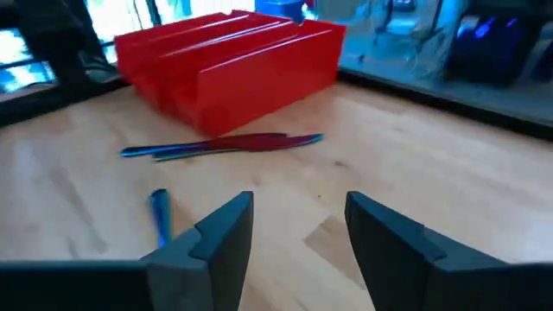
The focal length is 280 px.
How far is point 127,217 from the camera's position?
0.290m

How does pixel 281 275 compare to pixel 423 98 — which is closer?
pixel 281 275

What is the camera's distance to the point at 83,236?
27.3 centimetres

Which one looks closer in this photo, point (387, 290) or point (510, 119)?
point (387, 290)

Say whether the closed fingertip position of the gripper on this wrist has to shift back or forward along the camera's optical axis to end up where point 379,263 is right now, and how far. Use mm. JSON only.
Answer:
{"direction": "back", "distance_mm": 30}

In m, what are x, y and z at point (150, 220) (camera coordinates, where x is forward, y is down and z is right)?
(0.283, 0.066, -0.128)

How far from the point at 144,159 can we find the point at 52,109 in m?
0.281

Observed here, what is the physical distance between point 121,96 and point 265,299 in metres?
0.485

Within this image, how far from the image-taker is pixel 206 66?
1.457 feet

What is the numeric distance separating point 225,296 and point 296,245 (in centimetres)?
19.1

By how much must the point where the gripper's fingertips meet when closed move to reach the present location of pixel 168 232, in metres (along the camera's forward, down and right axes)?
(0.161, 0.056, -0.115)

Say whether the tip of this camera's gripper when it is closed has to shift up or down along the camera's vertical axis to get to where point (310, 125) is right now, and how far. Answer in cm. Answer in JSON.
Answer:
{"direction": "up", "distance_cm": 6.3}

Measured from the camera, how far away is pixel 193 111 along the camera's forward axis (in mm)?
378

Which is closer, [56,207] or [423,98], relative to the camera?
[56,207]

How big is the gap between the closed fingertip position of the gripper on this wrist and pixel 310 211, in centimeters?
17.7

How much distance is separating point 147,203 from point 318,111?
278mm

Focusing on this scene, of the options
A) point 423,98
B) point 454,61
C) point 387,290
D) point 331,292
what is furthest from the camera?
point 454,61

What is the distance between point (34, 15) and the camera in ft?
1.429

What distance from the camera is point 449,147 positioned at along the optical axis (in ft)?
1.146

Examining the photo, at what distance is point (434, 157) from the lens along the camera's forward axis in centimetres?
33.6

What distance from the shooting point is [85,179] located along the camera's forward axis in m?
0.343

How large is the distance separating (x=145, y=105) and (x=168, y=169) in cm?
20.4

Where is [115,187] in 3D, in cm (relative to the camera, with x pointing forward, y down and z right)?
(32.8, 3.7, -19.0)

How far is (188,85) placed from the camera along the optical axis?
1.365 feet

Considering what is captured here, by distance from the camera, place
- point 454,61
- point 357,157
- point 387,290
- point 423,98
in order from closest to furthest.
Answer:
point 387,290
point 357,157
point 423,98
point 454,61

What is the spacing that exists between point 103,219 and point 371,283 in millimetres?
293

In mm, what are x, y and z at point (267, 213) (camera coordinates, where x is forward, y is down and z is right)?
(281, 58, -9)
